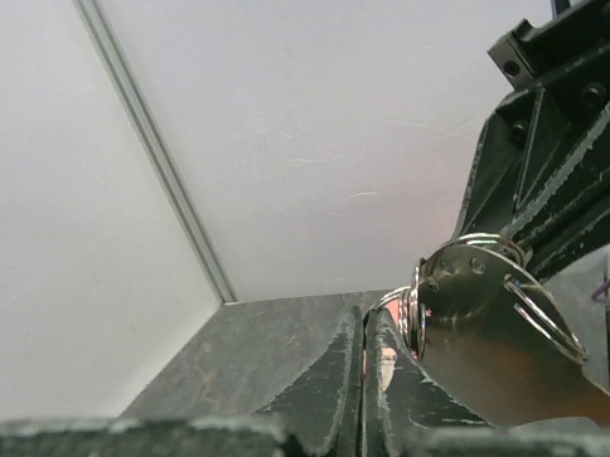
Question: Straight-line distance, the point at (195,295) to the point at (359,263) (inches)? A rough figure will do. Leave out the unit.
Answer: 13

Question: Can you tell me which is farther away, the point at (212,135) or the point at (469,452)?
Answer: point at (212,135)

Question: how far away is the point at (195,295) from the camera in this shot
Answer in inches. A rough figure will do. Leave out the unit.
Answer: 43

